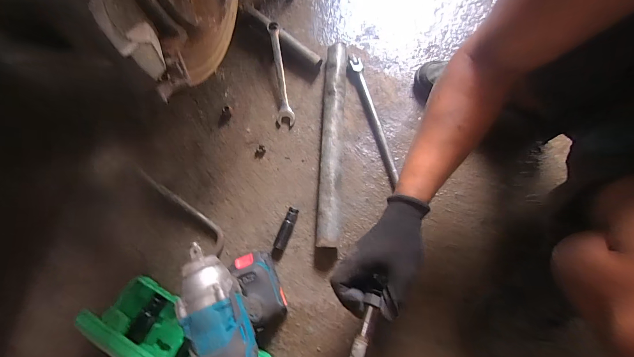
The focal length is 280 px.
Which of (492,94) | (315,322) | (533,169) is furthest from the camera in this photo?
(533,169)

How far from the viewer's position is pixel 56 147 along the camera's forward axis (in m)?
0.511

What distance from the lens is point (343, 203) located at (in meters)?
0.533

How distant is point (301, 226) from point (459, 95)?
0.338 m

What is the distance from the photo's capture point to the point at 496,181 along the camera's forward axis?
0.538 meters

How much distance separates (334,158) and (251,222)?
0.649 ft

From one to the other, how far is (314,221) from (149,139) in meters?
0.380

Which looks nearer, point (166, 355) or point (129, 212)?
point (166, 355)

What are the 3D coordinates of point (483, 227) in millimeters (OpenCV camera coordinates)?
(308, 91, 517)

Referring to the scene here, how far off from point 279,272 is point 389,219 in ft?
0.865

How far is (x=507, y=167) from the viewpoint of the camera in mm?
548

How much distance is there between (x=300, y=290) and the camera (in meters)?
0.503

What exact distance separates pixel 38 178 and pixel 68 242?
12.4 cm

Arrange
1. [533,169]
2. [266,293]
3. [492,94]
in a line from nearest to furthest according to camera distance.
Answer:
[492,94]
[266,293]
[533,169]

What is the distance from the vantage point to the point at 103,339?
39.4 cm

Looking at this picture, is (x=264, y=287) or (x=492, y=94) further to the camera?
(x=264, y=287)

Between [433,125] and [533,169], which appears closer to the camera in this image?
[433,125]

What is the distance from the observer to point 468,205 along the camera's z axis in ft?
1.742

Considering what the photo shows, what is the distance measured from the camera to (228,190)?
552 millimetres

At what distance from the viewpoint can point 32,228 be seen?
1.619ft

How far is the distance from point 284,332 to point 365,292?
8.91 inches

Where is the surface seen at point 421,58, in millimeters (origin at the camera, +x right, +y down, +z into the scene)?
(232, -264, 614)

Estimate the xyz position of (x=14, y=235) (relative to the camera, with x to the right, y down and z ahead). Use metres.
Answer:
(-0.513, 0.096, 0.481)
